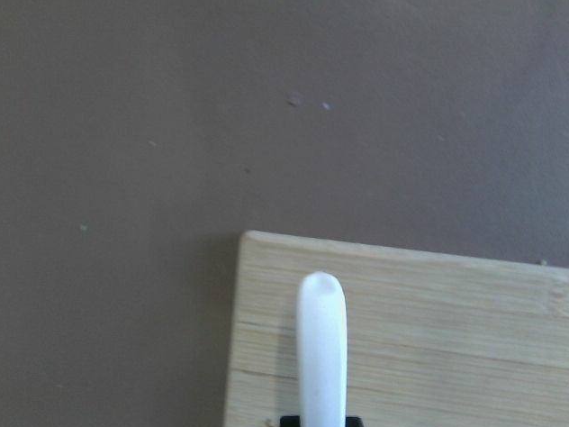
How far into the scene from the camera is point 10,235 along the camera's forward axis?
21.7 centimetres

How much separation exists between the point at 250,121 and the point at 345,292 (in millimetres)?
93

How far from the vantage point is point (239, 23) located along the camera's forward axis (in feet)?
0.659

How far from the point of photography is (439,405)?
18.7 centimetres

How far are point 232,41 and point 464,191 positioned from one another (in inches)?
5.21

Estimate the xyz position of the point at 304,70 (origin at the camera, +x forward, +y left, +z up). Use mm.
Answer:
(200, -10, 69)

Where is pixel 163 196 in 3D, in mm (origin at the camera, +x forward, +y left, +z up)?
(210, 61, 8)

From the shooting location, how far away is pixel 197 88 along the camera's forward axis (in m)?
0.205

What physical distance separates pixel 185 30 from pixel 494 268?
7.18 inches

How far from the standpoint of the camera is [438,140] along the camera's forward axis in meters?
0.197

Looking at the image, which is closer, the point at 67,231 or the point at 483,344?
the point at 483,344

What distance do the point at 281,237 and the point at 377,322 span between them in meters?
0.058

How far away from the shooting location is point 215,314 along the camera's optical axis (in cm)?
21.1

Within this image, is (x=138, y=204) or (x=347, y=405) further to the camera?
(x=138, y=204)

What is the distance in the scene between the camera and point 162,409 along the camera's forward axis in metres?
0.217

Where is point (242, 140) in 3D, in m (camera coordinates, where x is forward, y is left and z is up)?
(0.205, 0.021, 0.036)

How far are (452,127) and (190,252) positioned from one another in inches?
5.55

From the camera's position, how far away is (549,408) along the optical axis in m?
0.184

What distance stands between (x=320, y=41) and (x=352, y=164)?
0.060m

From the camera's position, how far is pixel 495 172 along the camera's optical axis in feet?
0.643

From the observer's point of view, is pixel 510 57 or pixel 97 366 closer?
pixel 510 57
